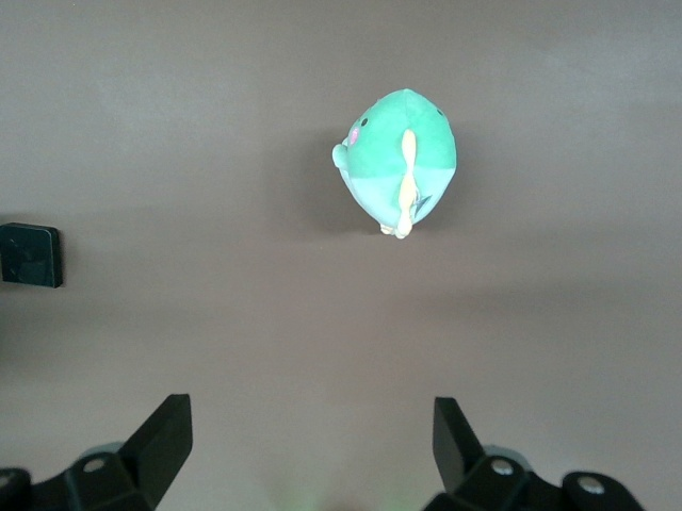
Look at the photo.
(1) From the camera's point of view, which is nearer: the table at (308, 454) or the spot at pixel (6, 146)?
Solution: spot at pixel (6, 146)
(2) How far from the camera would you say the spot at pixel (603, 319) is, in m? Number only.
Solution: 0.575
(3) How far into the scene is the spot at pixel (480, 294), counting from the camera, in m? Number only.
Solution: 0.570
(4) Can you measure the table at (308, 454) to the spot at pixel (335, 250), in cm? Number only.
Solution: 32.9
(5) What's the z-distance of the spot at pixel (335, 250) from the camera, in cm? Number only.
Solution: 56.0
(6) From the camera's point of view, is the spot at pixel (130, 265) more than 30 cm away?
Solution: yes
